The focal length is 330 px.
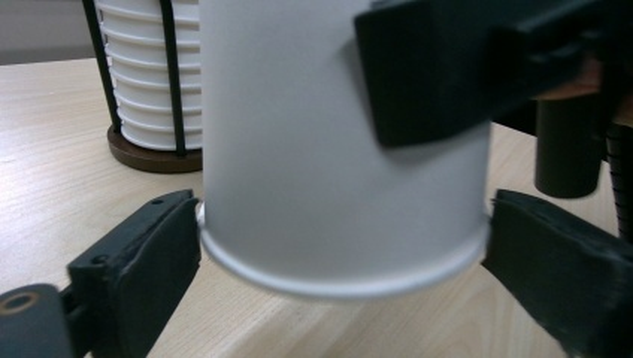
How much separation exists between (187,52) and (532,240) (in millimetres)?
209

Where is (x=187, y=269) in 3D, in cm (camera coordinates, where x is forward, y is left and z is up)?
(7.8, 3.1, -2.2)

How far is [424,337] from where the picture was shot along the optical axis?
156 millimetres

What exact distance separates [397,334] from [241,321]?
0.246ft

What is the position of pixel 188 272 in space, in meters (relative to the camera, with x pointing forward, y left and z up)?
(0.080, 0.031, -0.023)

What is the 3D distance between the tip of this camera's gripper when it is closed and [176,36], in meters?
0.159

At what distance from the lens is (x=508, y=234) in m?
0.080

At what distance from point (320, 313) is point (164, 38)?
18.2 centimetres

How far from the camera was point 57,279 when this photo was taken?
15.5cm

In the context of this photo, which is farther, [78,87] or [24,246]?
[78,87]

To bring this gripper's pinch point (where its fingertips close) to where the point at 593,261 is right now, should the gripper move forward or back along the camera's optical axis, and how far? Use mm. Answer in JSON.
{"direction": "back", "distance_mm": 53}

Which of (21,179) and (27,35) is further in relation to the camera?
(27,35)

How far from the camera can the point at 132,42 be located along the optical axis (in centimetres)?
19.9

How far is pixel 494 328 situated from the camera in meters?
0.166

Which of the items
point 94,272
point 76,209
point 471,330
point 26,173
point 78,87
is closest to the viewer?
point 94,272

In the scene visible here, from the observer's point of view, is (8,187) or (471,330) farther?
(8,187)

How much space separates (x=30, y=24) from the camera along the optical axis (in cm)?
122.6

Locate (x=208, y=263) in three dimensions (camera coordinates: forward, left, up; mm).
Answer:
(176, 59, -46)

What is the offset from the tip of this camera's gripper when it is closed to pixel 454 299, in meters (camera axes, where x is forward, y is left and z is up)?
(0.065, -0.067, -0.059)

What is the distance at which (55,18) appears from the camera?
127.3 centimetres

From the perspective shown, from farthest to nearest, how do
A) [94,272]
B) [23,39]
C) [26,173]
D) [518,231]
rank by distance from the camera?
1. [23,39]
2. [26,173]
3. [518,231]
4. [94,272]

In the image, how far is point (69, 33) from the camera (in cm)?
132.6

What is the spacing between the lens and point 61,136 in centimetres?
26.3

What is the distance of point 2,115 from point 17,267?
0.198 metres

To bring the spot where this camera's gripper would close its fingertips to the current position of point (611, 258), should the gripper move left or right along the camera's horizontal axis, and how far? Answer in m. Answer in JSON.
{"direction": "right", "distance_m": 0.044}

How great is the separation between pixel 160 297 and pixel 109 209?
0.163 meters
